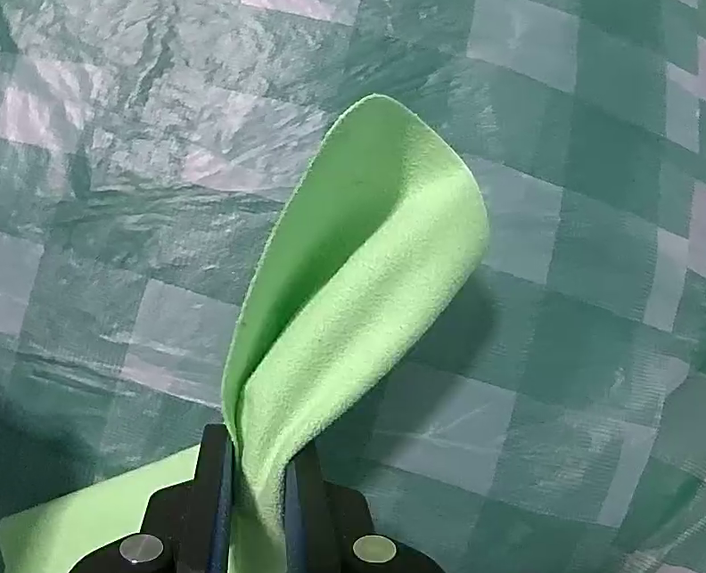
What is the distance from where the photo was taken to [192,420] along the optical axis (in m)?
0.14

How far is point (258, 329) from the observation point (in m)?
0.11

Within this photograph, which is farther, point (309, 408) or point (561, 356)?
point (561, 356)

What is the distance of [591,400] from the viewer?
0.14m

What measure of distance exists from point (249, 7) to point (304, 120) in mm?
43

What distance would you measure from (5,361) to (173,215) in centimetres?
6.8

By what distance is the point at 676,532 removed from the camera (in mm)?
141

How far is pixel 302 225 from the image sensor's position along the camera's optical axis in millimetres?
111

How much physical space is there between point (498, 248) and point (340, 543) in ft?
0.31

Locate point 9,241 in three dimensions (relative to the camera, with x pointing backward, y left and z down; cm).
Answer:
(-14.2, 10.3, -1.5)

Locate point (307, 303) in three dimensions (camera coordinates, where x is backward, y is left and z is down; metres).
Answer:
(-0.111, 0.009, 0.003)

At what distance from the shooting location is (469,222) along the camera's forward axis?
0.12m

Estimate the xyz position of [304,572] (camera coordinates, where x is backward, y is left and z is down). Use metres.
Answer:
(-0.072, 0.006, 0.041)

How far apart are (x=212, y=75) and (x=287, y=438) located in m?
0.10

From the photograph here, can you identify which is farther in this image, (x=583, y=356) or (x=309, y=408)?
(x=583, y=356)

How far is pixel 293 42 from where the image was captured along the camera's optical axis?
0.15 metres

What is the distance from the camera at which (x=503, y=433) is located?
0.470ft

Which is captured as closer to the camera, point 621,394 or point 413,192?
point 413,192

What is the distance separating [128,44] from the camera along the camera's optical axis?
0.15 meters

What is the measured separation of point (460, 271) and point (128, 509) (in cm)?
10.0

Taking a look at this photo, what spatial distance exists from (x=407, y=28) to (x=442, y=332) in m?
0.09
